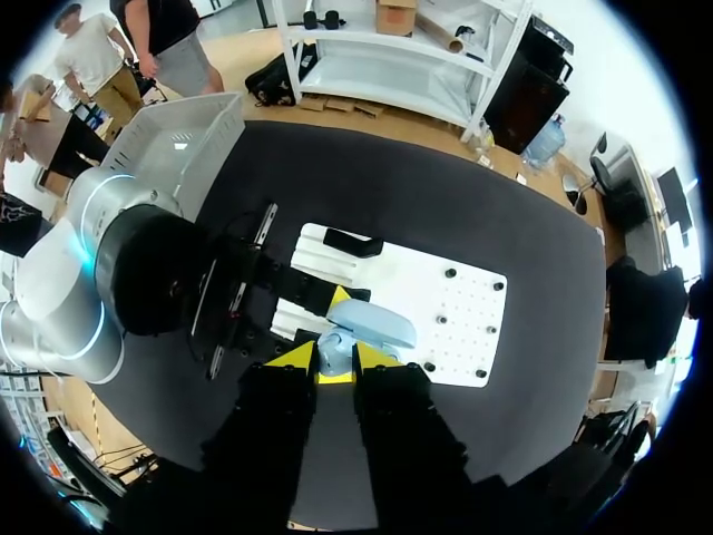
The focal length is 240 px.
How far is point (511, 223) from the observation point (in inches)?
12.02

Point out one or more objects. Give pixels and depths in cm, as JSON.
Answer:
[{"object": "lid", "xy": [373, 323], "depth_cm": 11.1}]

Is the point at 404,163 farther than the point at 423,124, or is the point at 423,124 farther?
the point at 423,124

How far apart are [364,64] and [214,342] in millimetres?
1830

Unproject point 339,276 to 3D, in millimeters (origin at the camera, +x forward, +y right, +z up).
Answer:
(283, -4, -20)

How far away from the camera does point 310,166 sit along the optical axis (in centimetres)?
32.9

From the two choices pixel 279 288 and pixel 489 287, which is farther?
pixel 489 287

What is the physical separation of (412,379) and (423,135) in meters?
1.485

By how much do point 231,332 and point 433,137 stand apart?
4.918ft

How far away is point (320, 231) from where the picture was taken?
0.298 m

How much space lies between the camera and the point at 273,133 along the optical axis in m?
0.351

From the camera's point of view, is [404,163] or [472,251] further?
[404,163]

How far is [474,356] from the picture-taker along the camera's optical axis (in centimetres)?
25.5

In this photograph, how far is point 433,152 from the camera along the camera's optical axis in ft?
1.103

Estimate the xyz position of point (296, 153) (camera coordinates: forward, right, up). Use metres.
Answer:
(0.337, -0.072, 0.167)

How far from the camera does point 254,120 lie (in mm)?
364

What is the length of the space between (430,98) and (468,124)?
284 mm

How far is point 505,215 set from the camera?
12.14 inches
